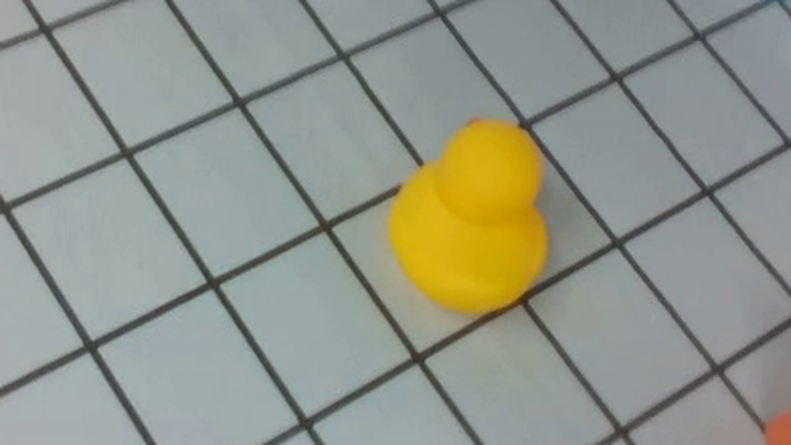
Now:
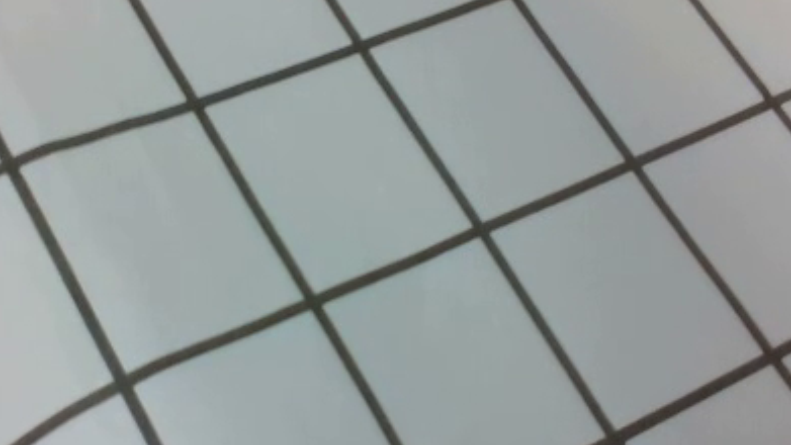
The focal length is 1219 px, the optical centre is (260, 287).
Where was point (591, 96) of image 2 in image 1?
out of view
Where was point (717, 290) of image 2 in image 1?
out of view
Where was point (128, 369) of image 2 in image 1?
out of view
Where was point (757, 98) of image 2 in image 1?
out of view
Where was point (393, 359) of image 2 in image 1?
out of view
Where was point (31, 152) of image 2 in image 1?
out of view
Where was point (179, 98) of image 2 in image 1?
out of view
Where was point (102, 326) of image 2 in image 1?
out of view
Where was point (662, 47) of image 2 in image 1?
out of view
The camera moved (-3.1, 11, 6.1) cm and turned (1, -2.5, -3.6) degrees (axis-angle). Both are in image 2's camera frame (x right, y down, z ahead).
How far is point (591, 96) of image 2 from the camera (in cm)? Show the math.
Match in image 1: out of view, so can't triangulate
Estimated depth ≈ 26.4 cm
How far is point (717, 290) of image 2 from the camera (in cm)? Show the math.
Match in image 1: out of view, so can't triangulate
Estimated depth ≈ 25.0 cm
